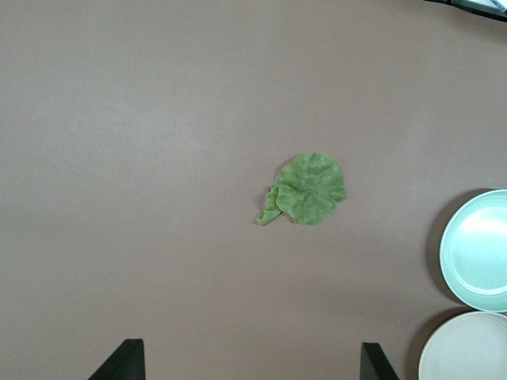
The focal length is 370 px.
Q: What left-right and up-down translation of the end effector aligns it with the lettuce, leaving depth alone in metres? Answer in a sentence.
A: The in-plane displacement between the gripper axis and the lettuce amounts to 0.064 m right and 0.077 m up.
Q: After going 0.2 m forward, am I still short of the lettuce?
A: Yes.
